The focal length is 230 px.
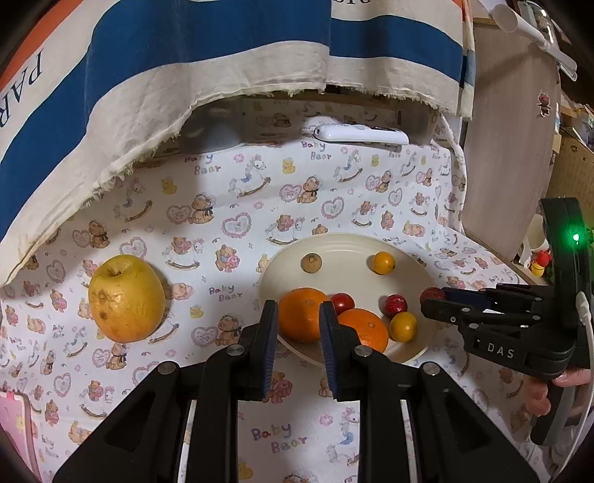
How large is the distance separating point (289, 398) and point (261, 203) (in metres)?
0.208

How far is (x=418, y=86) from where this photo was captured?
0.196 metres

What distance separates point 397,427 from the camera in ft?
0.135

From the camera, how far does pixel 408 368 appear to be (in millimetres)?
69

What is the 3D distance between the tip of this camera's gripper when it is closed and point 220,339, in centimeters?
11.4

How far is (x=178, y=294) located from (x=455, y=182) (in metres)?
0.544

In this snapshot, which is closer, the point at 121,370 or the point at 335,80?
the point at 121,370

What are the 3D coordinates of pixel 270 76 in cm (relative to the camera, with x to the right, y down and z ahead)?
(-2.0, -14.0, 14.7)

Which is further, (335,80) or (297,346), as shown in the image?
(335,80)

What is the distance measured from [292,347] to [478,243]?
464 millimetres

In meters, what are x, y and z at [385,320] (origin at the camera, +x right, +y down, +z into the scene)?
(0.093, 0.075, 0.215)

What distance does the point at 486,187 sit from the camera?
1.099 ft

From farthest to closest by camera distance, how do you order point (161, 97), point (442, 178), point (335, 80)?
point (442, 178) > point (335, 80) > point (161, 97)

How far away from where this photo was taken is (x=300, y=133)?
28.9cm

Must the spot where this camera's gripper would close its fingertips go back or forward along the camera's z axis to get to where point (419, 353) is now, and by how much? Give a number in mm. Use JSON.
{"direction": "forward", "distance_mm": 26}

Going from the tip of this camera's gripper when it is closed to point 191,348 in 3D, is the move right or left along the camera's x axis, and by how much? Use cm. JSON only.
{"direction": "left", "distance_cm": 10.1}

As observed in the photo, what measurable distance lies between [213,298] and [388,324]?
0.633 ft

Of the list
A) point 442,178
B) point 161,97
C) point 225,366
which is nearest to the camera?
point 225,366

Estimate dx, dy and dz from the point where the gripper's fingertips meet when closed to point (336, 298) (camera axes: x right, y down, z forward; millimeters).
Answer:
(39, 13, 80)

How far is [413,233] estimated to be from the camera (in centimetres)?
37.6

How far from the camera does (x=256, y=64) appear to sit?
0.469 ft

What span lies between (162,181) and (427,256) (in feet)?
1.197

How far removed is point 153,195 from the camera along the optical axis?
7.71 inches

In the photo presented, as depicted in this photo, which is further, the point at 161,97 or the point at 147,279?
the point at 147,279

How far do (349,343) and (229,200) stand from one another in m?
0.205

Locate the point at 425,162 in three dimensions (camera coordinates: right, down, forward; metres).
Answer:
(0.237, -0.156, 0.347)

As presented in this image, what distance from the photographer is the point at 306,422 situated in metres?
0.138
